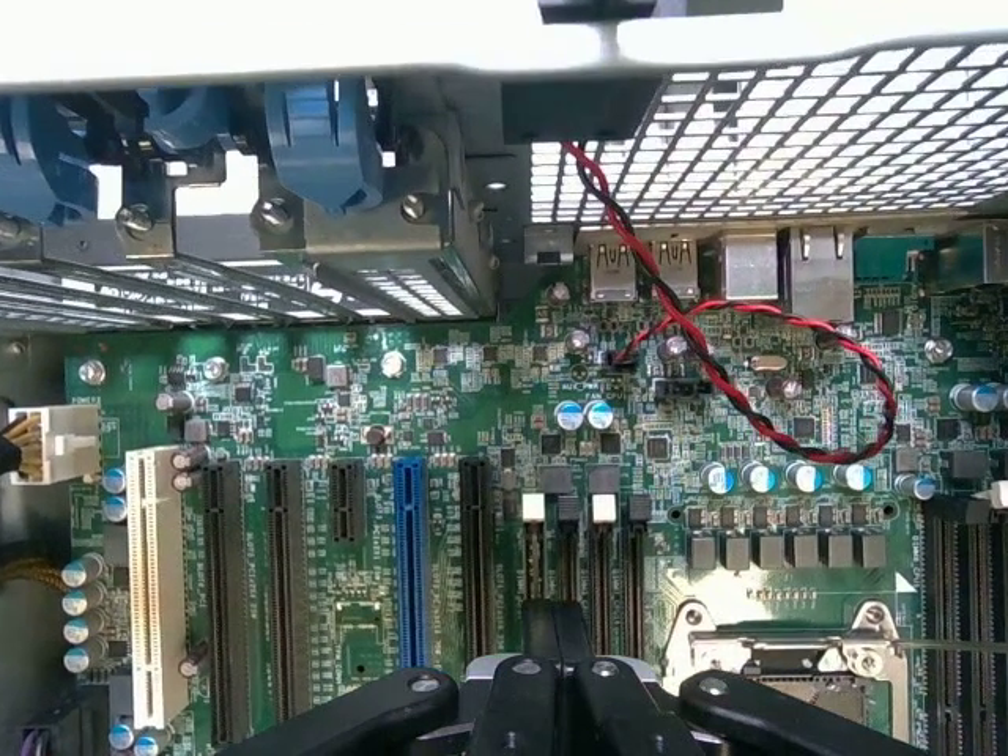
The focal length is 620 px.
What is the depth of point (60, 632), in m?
0.201
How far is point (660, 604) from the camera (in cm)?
19.8
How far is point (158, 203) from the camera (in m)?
0.090
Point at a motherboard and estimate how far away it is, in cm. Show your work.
Position in the image: (358, 495)
Edges: (71, 502), (972, 491)
Span in pixels = sqrt((972 - 71)^2 + (502 - 491)^2) = 901 px
True span: about 29.1 cm
Depth = focal length * true span / span in pixels = 620 * 29.1 / 901 = 20.0 cm
